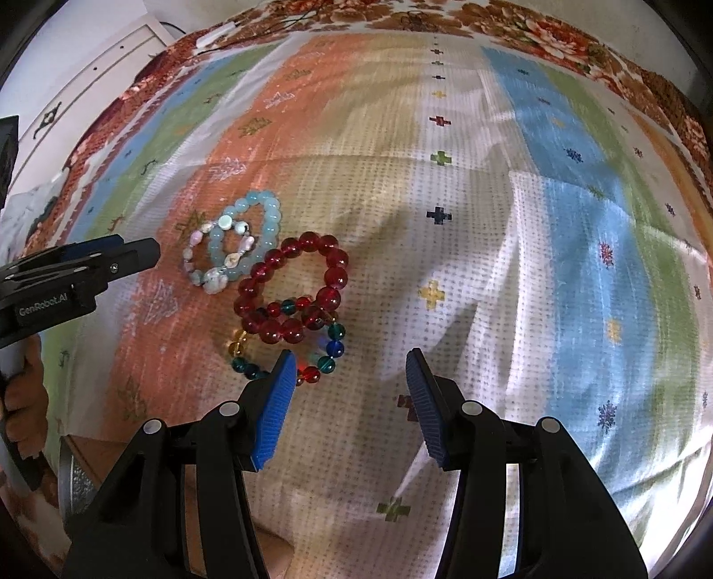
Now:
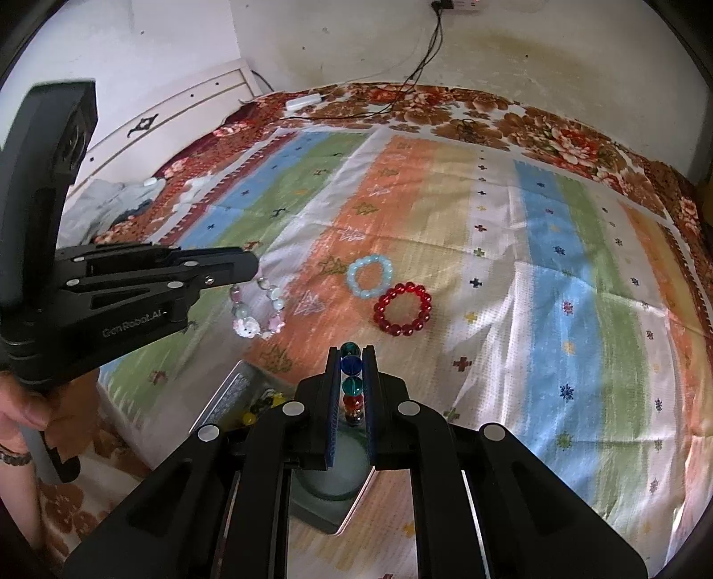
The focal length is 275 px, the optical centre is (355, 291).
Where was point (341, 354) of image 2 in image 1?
moved
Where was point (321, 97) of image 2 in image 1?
[235, 24]
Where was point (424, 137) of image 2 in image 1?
[355, 32]
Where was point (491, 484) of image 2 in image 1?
on the gripper
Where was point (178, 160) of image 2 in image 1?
[84, 140]
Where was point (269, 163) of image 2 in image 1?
[162, 109]
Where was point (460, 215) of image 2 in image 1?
[403, 105]
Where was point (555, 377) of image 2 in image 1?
[592, 393]
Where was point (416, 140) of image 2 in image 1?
[343, 36]
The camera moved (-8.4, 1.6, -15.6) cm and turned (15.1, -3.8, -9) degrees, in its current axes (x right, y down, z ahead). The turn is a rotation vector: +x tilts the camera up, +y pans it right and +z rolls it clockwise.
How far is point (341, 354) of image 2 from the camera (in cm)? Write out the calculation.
In image 1: it moved, so can't triangulate
Estimated depth ≈ 12.0 cm
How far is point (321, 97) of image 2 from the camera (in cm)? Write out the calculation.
In image 1: (235, 24)
Lens distortion: too large to triangulate
Estimated depth ≈ 87.4 cm
